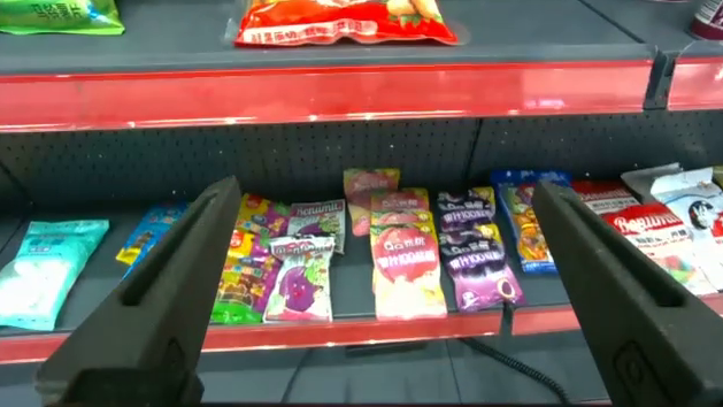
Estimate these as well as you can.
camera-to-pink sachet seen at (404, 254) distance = 24.5 in
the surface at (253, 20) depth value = 11.9 in
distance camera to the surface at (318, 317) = 22.5 in
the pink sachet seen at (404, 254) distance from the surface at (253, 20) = 16.7 in
